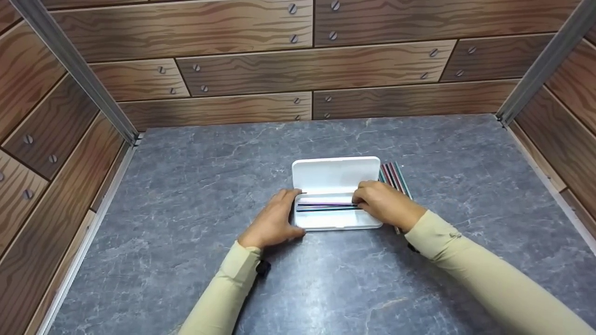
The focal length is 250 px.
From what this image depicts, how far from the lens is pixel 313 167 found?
59.3 centimetres

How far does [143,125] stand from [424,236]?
852 mm

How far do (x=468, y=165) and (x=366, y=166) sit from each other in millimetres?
303

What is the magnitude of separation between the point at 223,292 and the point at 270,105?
526 mm

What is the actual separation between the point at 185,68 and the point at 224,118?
190 mm

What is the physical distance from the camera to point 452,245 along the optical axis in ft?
1.352

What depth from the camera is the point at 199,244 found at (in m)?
0.582

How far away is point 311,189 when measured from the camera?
620 mm

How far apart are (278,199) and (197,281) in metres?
0.239

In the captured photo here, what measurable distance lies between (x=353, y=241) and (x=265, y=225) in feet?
0.681

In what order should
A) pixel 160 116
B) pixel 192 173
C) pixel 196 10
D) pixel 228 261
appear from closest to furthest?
pixel 228 261, pixel 196 10, pixel 192 173, pixel 160 116

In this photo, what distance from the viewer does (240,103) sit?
76.7 centimetres

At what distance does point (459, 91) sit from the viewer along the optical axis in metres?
0.742

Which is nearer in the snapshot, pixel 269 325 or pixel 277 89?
pixel 269 325

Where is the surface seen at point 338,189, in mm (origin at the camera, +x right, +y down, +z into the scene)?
(122, 67, 622)

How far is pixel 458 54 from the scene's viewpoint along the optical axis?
25.45 inches

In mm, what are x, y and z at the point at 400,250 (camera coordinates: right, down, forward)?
(242, 191, 545)

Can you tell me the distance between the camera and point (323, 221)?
586 mm

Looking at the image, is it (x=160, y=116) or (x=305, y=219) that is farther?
(x=160, y=116)

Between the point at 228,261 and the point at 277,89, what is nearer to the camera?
the point at 228,261

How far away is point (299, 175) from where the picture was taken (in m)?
0.606

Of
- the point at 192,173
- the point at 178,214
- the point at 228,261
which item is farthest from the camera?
the point at 192,173

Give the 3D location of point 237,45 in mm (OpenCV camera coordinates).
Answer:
(-126, -287, 623)
